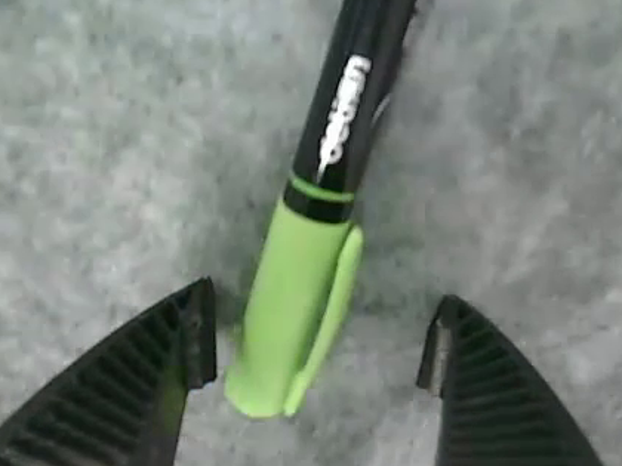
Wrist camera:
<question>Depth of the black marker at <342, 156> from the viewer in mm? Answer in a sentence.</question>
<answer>The black marker at <342, 156> is at a depth of 99mm.</answer>
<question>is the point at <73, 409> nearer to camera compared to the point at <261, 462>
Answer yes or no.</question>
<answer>yes</answer>
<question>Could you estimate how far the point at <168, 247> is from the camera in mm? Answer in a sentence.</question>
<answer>The point at <168, 247> is at a depth of 115mm.</answer>
